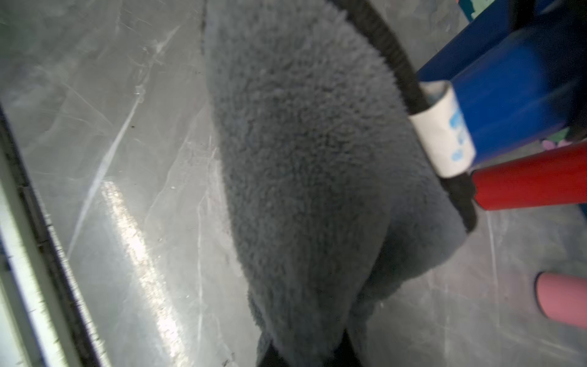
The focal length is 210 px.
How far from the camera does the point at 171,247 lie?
0.19 metres

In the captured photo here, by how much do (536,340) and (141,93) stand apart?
23.33 inches

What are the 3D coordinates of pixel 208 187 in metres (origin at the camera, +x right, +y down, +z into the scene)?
(-0.098, 0.008, 0.213)

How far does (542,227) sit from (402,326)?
33.7 cm

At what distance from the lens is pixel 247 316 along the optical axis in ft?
0.64

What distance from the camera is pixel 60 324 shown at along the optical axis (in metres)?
0.16

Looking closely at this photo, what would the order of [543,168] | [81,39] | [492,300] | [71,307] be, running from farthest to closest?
[492,300] > [543,168] > [81,39] > [71,307]

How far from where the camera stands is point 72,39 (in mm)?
207

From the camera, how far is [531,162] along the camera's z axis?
255 millimetres

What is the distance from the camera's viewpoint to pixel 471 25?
26.1 centimetres

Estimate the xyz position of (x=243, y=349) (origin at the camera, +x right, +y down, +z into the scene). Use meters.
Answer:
(-0.055, 0.146, 0.189)

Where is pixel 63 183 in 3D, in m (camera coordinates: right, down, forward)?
(-0.210, 0.004, 0.180)

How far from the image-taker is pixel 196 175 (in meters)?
0.21

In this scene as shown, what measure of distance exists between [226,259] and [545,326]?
47.0cm

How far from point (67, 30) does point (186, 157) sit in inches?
6.54

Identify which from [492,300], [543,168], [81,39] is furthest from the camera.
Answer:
[492,300]

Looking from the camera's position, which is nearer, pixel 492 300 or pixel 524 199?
pixel 524 199

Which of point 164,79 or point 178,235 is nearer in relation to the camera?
point 178,235

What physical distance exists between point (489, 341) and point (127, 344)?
409mm

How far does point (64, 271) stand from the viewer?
6.62 inches

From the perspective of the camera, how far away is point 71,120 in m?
0.19

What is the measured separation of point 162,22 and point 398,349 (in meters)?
0.44
